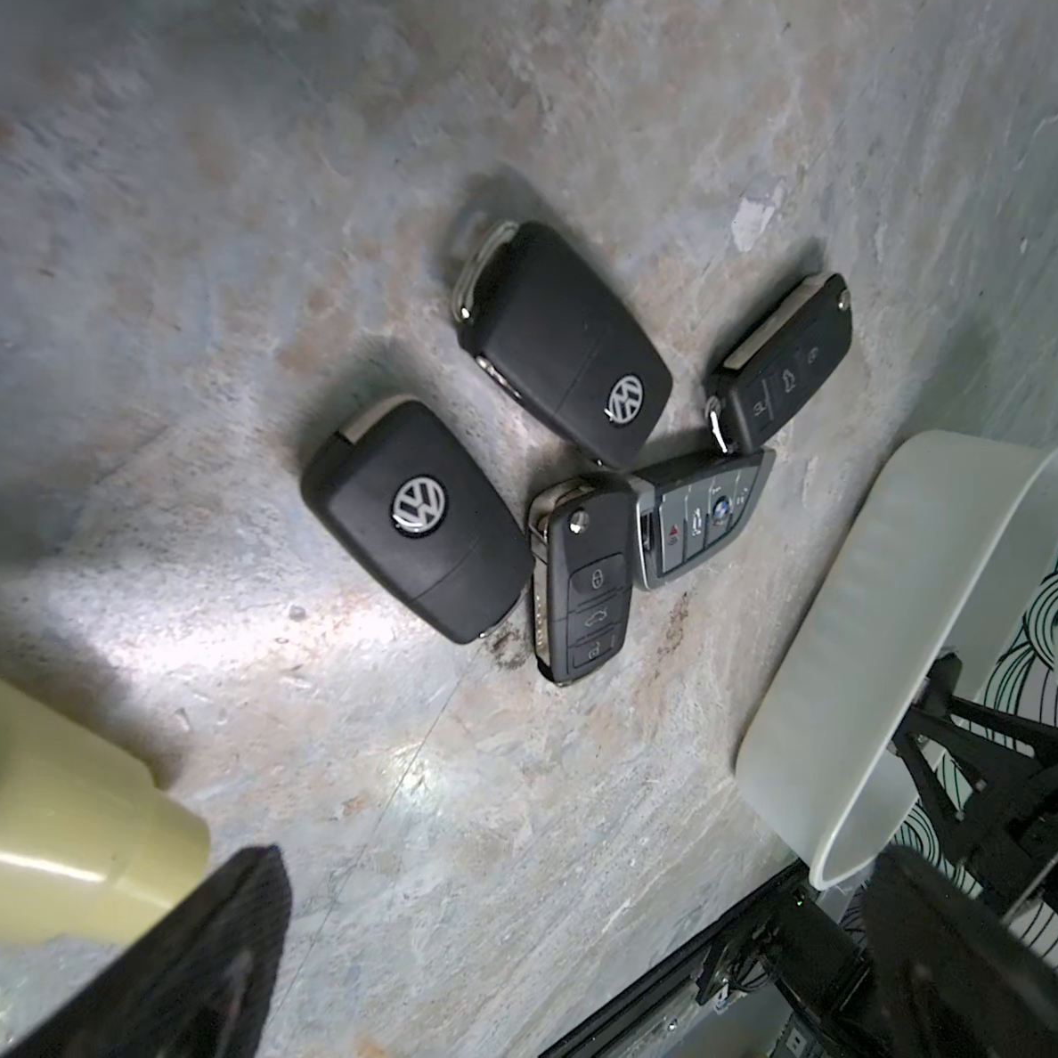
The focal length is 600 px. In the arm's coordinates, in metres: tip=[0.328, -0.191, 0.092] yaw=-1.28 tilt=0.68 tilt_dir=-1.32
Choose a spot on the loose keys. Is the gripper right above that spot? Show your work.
Loose keys: pixel (414, 516)
Where the gripper would land: (365, 615)
Offset right in the image ≈ 0.009 m
Offset up in the image ≈ 0.031 m
Image right, in the arm's axes = (cos(yaw), sin(yaw)) = (cos(-1.28), sin(-1.28)) = (0.287, -0.958)
Image up, in the arm's axes = (-sin(yaw), cos(yaw)) = (0.958, 0.287)
Move = offset right × image right + offset up × image up = 0.009 × (0.287, -0.958) + 0.031 × (0.958, 0.287) = (0.032, 0.000) m
Target = tip + move = (0.328, -0.191) + (0.032, 0.000) = (0.360, -0.191) m
Distance to move = √(0.032² + 0.000²) = 0.032 m
Lined up (within 0.02 m)? 0.032 ≥ 0.02, so no
